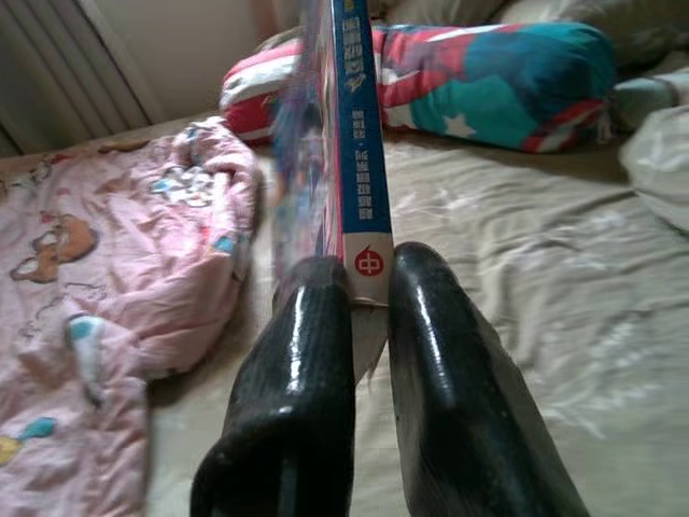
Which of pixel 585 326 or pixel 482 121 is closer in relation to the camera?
pixel 585 326

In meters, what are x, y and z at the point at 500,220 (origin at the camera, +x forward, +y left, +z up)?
(0.661, -0.250, 0.053)

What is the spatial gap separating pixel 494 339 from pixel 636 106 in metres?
0.875

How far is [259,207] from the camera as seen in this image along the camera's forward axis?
83.8cm

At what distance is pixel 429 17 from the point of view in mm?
1031

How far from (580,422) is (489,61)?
0.578 m

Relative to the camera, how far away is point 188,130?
1030 millimetres

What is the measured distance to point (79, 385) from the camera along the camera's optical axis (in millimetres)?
503

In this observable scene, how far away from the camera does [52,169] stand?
1.168 meters

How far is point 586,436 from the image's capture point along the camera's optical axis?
389 millimetres

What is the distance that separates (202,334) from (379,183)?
0.506 m

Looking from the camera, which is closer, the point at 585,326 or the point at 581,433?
the point at 581,433

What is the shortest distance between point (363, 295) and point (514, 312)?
1.586 ft

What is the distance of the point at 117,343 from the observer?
0.519 metres

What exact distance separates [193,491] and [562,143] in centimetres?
79.7

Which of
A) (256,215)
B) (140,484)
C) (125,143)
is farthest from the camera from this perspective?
(125,143)

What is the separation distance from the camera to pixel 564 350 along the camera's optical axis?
0.464m

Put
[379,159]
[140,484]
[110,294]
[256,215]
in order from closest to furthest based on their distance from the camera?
1. [379,159]
2. [140,484]
3. [110,294]
4. [256,215]

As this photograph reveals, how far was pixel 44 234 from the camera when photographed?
0.913 m

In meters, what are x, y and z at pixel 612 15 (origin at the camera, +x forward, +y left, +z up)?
(0.817, -0.531, 0.464)

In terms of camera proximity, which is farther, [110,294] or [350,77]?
[110,294]

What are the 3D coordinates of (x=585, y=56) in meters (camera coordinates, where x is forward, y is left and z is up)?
(0.644, -0.377, 0.303)

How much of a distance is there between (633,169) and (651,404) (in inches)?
14.36
